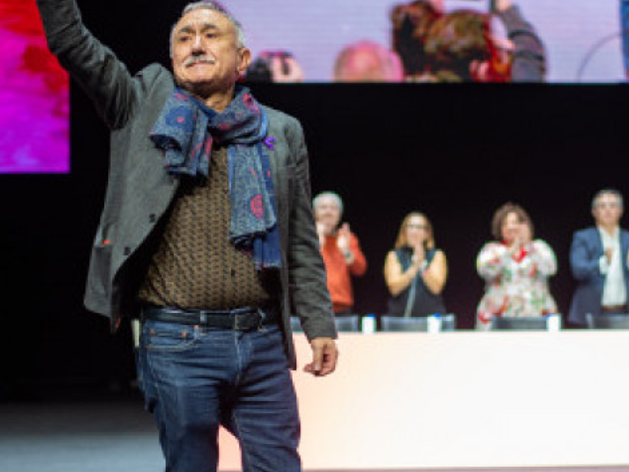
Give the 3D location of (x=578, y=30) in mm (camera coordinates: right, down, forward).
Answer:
(1427, -1112, 6219)

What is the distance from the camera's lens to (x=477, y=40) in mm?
6207

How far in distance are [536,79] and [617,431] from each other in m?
2.51

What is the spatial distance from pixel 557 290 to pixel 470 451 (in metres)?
3.05

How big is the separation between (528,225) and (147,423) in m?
2.08

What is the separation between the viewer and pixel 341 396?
434 centimetres

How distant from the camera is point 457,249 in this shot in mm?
7068

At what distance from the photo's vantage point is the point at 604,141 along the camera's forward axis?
684cm

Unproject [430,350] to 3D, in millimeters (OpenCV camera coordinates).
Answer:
(428, 424, 4310)

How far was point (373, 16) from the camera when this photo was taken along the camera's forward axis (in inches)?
246

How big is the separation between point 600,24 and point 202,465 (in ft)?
16.3

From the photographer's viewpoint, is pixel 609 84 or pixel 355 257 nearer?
pixel 355 257

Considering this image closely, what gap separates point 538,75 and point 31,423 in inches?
124

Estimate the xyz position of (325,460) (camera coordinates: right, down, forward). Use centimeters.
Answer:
(4, 83, 435)

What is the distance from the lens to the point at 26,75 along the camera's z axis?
6.20 meters

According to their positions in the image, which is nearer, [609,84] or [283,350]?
[283,350]

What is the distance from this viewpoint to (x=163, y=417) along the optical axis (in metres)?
1.80

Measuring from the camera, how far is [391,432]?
4318 mm

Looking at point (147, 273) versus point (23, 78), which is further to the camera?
point (23, 78)

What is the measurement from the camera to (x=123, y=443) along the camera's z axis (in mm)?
5136

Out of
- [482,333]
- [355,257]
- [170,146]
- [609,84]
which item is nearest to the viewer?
[170,146]

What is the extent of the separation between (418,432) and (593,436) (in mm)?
646

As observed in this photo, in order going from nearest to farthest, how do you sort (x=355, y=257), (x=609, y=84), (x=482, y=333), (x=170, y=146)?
(x=170, y=146) → (x=482, y=333) → (x=355, y=257) → (x=609, y=84)
